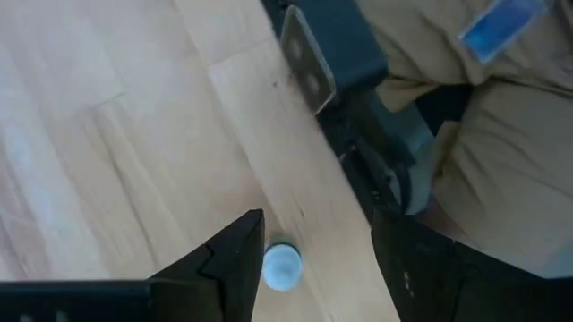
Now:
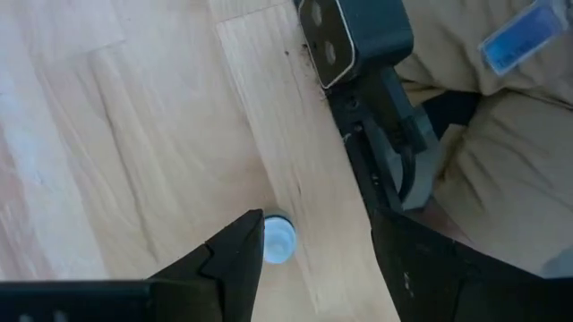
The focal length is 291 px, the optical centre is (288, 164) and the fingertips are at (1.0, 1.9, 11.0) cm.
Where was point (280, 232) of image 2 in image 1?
[285, 260]
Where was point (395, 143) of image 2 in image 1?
[388, 161]
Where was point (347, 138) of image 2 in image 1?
[343, 158]
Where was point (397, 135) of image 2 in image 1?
[389, 156]
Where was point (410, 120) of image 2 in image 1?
[397, 138]
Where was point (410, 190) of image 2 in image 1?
[410, 201]
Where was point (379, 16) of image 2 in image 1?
[351, 48]
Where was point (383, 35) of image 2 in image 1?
[357, 65]
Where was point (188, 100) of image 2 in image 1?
[186, 139]
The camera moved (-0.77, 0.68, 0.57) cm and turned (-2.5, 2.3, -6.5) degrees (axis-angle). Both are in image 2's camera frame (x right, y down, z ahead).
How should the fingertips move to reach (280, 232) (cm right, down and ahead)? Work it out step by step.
In image 1: (285, 260)
Lens distortion: small
Corrected for the turn = (285, 260) rotated by (2.5, -2.3, 6.5) degrees = (263, 245)
Disparity in x = 263 − 280 = -17 px
Pixels from centre = 263 − 288 = -25 px
Depth = (focal length × move right − pixels from centre × move ahead) ÷ disparity = (291 × (-0.77) − (-25) × 0.57) ÷ (-17) = (-224.07 − (-14.25)) ÷ (-17) = -209.82 ÷ (-17) = 12.3 cm
Right of the camera = (x − centre x) × depth ÷ focal length = (280 − 288) × 12.3 ÷ 291 = -0.3 cm
Down from the camera = (y − centre y) × depth ÷ focal length = (232 − 164) × 12.3 ÷ 291 = 2.9 cm
Offset = (right, down, depth) − fingertips = (-0.3, 2.9, 12.3) − (1.0, 1.9, 11.0) = (-1.3, 1.0, 1.3) cm
Would closing now pinch that exact spot? maybe
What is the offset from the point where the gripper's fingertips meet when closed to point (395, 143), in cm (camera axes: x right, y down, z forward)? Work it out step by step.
In image 1: (388, 161)
Lens distortion: small
Corrected for the turn = (388, 161) rotated by (2.5, -2.3, 6.5) degrees = (376, 159)
Disparity in x = 376 − 395 = -19 px
Pixels from centre = 376 − 288 = 88 px
Depth = (focal length × move right − pixels from centre × move ahead) ÷ disparity = (291 × (-0.77) − 88 × 0.57) ÷ (-19) = (-224.07 − 50.16) ÷ (-19) = -274.23 ÷ (-19) = 14.4 cm
Right of the camera = (x − centre x) × depth ÷ focal length = (395 − 288) × 14.4 ÷ 291 = 5.3 cm
Down from the camera = (y − centre y) × depth ÷ focal length = (143 − 164) × 14.4 ÷ 291 = -1.0 cm
Offset = (right, down, depth) − fingertips = (5.3, -1.0, 14.4) − (1.0, 1.9, 11.0) = (4.3, -2.9, 3.4) cm
Would closing now pinch that exact spot? no
